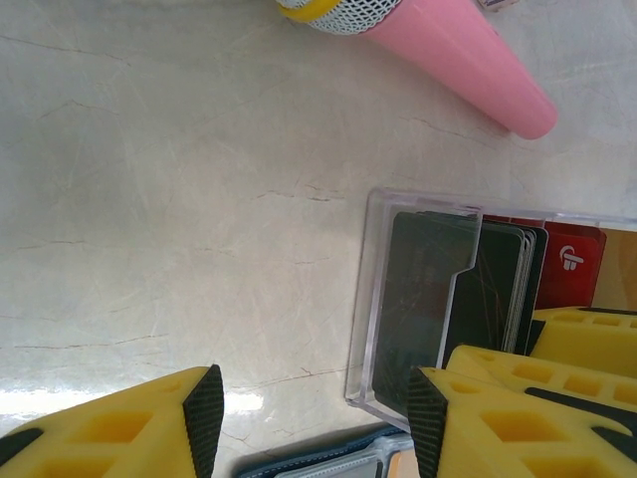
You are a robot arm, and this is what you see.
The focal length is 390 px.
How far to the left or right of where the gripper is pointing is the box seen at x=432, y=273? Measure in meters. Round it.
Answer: 0.05 meters right
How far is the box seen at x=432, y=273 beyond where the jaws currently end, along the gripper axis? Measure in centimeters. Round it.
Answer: 7 centimeters
